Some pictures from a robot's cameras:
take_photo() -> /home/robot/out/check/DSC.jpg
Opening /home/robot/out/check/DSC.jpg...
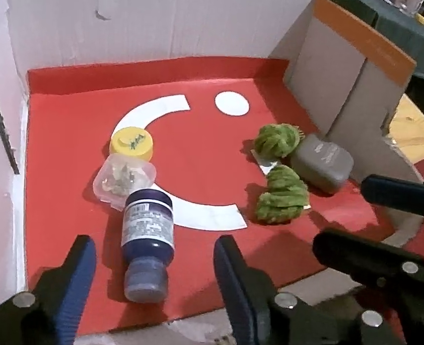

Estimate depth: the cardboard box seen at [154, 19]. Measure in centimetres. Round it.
23
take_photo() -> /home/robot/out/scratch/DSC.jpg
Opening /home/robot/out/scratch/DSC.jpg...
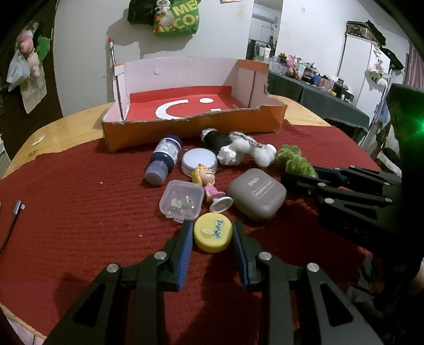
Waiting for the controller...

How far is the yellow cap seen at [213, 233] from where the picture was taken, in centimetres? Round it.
11
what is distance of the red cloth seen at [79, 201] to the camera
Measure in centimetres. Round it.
13
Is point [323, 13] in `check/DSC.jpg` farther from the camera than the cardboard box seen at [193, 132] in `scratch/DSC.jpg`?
yes
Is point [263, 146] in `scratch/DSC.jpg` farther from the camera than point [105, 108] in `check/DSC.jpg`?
no
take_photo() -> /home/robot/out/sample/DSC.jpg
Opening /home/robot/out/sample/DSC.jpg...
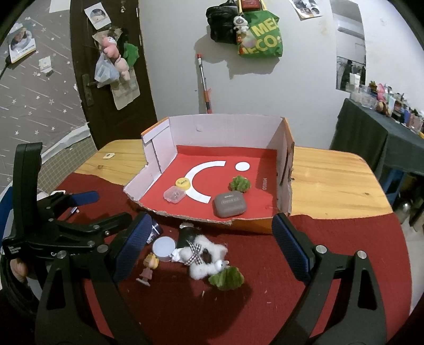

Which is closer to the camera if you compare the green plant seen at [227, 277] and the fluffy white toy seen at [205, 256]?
green plant
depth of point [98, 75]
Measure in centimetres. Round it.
93
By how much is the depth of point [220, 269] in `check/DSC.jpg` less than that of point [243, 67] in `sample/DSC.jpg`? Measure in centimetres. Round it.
104
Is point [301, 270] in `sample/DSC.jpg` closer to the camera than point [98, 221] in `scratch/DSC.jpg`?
yes
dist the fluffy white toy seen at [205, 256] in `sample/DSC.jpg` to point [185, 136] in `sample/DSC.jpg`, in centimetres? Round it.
30
